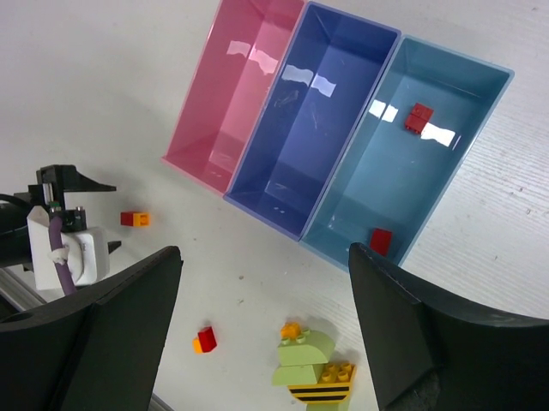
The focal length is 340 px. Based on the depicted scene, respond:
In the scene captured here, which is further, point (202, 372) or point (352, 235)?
point (202, 372)

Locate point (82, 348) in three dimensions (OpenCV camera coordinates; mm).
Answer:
(-43, 31, 75)

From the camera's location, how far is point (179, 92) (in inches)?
14.96

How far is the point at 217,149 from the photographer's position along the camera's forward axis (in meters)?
0.365

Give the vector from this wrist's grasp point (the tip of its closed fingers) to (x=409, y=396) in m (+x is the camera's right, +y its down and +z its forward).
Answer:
(0.038, 0.027, -0.067)

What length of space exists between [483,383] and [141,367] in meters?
0.095

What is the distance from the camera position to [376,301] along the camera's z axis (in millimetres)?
108

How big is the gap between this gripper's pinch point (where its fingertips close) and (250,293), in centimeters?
23.2

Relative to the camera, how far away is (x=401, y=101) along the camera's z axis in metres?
0.293

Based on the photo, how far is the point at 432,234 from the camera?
0.972 feet

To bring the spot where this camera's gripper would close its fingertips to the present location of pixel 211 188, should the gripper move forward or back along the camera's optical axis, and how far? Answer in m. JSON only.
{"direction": "forward", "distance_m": 0.139}

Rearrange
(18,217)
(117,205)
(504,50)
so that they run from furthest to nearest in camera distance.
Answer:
(117,205)
(18,217)
(504,50)

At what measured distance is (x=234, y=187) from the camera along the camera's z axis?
28.8 cm

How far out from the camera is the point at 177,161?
31.3 cm

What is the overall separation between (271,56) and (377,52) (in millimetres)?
107

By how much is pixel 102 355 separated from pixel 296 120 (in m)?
0.282

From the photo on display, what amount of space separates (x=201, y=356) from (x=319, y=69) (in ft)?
1.125

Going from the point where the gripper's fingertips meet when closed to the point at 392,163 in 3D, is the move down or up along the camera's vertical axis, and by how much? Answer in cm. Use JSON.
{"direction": "up", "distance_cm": 5.8}

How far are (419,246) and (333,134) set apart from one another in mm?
128

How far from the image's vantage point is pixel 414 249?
0.993 feet

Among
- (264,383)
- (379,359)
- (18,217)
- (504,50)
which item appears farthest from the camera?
(264,383)

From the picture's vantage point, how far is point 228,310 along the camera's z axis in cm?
38.0

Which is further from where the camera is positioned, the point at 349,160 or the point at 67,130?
the point at 67,130

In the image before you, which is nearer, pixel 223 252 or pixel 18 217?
pixel 18 217

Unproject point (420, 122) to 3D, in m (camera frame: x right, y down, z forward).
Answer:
(0.117, -0.070, 0.273)

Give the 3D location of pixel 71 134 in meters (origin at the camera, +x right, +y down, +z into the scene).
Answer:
(-0.273, -0.099, 0.448)

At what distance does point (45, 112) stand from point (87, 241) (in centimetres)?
31.2
